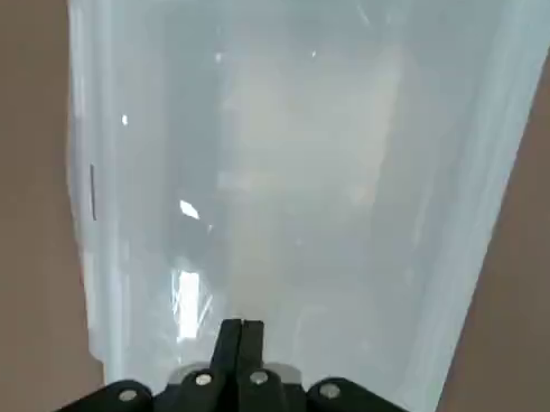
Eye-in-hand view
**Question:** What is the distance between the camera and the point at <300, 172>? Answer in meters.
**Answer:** 0.265 meters

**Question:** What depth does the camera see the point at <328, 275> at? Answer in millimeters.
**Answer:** 294 millimeters

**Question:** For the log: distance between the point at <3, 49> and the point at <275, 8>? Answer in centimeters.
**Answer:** 16.5 centimeters

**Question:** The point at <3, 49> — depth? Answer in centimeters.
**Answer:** 25.2 centimeters

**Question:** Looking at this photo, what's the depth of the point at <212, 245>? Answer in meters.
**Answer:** 0.280 meters

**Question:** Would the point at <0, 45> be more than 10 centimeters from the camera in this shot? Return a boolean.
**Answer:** true

